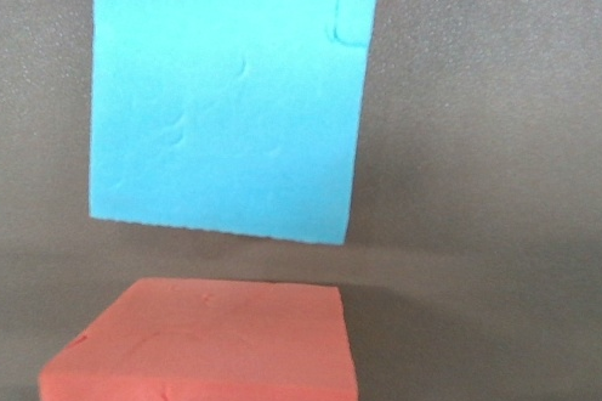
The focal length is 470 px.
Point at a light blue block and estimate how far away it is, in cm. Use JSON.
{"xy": [228, 86], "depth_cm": 9.9}
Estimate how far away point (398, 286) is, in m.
0.162
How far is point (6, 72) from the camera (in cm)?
15.8
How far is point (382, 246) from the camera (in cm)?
16.0
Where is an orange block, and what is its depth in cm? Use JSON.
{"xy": [204, 384], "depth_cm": 8.7}
